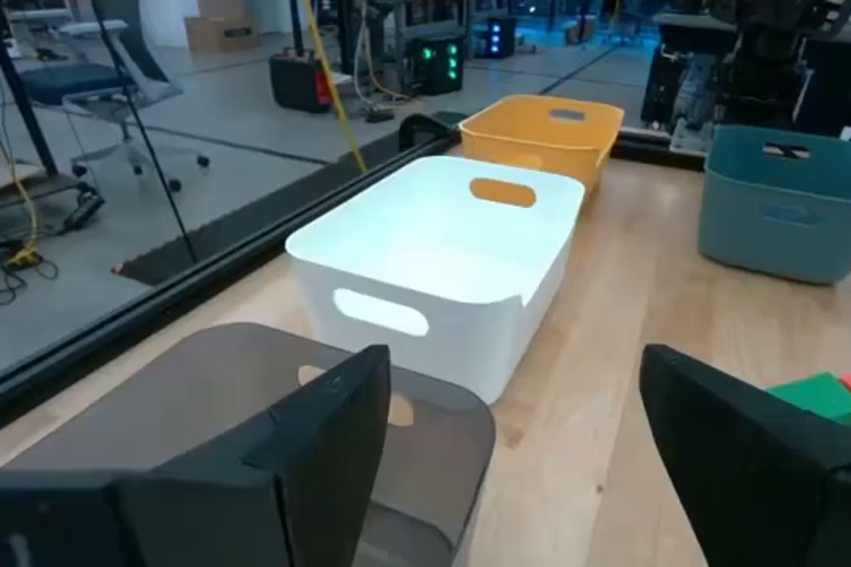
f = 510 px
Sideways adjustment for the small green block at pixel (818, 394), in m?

Right: 0.183m.

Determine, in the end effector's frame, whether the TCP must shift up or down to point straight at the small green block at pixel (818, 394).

Down.

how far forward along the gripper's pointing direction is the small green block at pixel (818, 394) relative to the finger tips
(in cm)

About 14.7cm.

